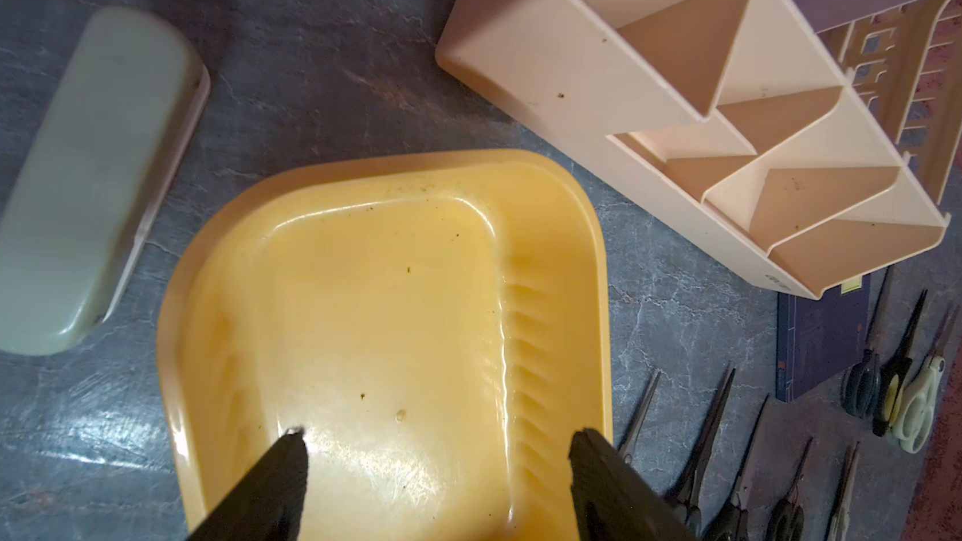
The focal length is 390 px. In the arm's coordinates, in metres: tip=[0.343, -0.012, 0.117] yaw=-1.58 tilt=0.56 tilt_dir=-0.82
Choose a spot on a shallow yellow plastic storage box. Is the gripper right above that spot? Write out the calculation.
Shallow yellow plastic storage box: at (383, 309)
Going straight down, the gripper lands at: (350, 322)
Error right in the image ≈ 0.017 m
Error up in the image ≈ 0.004 m
Image right, in the arm's axes = (cos(yaw), sin(yaw)) = (cos(-1.58), sin(-1.58)) = (-0.009, -1.000)
Image up, in the arm's axes = (-sin(yaw), cos(yaw)) = (1.000, -0.009)
Move = error right × image right + error up × image up = 0.017 × (-0.009, -1.000) + 0.004 × (1.000, -0.009) = (0.004, -0.017) m
New position = tip + move = (0.343, -0.012) + (0.004, -0.017) = (0.347, -0.029) m
Length of the move = √(0.004² + (-0.017)²) = 0.017 m
Lined up (within 0.02 m)? 0.017 < 0.02, so yes
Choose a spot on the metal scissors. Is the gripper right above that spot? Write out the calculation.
Metal scissors: at (727, 531)
Going straight down, the gripper lands at: (350, 322)
Error right in the image ≈ 0.323 m
Error up in the image ≈ -0.216 m
Image right, in the arm's axes = (cos(yaw), sin(yaw)) = (cos(-1.58), sin(-1.58)) = (-0.009, -1.000)
Image up, in the arm's axes = (-sin(yaw), cos(yaw)) = (1.000, -0.009)
Move = error right × image right + error up × image up = 0.323 × (-0.009, -1.000) + (-0.216) × (1.000, -0.009) = (-0.219, -0.321) m
New position = tip + move = (0.343, -0.012) + (-0.219, -0.321) = (0.124, -0.333) m
Length of the move = √((-0.219)² + (-0.321)²) = 0.389 m
Lined up (within 0.02 m)? 0.389 ≥ 0.02, so no
